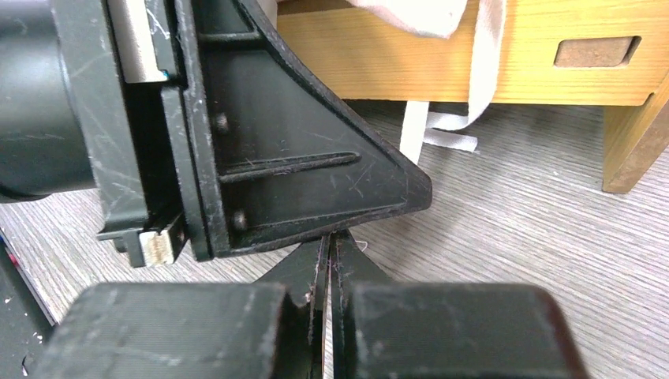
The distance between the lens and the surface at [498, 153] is 189 mm.
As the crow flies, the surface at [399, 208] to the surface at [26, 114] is 111 mm.
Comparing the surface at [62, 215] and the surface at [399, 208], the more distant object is the surface at [62, 215].
